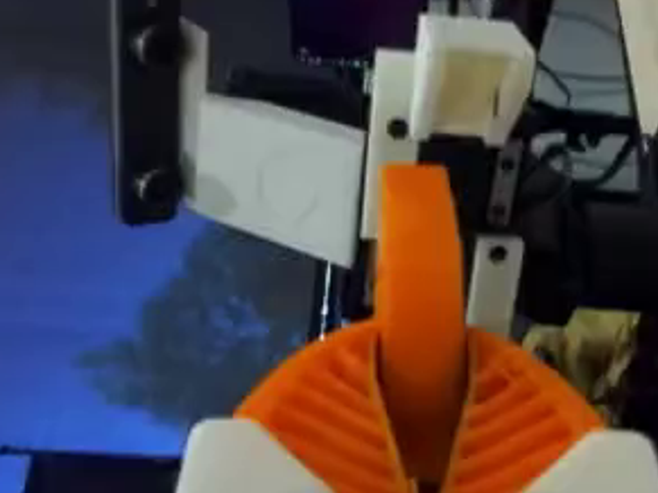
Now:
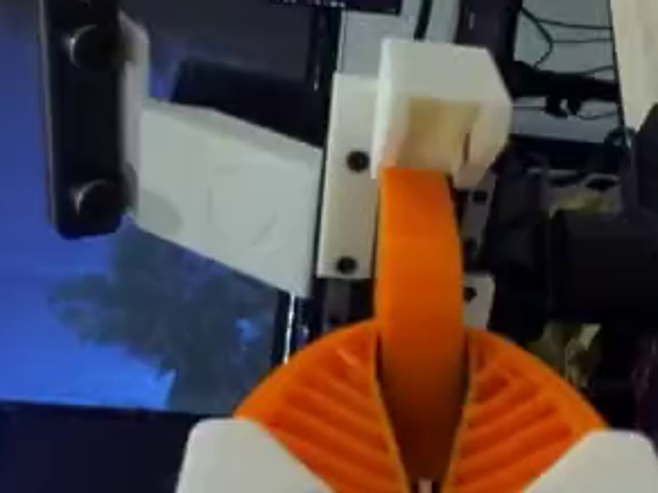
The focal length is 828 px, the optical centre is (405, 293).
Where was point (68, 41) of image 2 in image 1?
[137, 42]
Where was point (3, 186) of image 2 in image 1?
[39, 244]
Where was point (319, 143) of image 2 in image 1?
[360, 123]
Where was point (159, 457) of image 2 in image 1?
out of view
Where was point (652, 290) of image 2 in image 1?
out of view
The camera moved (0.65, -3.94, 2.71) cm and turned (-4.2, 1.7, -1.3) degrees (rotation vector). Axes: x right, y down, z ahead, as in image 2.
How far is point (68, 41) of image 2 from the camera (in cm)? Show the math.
Match in image 1: (137, 42)
Lens distortion: small
Corrected for the turn = (137, 42) rotated by (4.2, -1.7, 1.3) degrees = (109, -35)
Shift in y = -35 − 41 = -76 px
Pixels from centre = -35 − 293 = -328 px
Depth = (focal length × move down − pixels from centre × move ahead) / shift = (828 × (-3.94) − (-328) × 2.71) / (-76) = (-3262.32 − (-888.88)) / (-76) = -2373.44 / (-76) = 31.2 cm
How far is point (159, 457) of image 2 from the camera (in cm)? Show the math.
Match in image 1: out of view, so can't triangulate
Depth by eye ≈ 170.7 cm
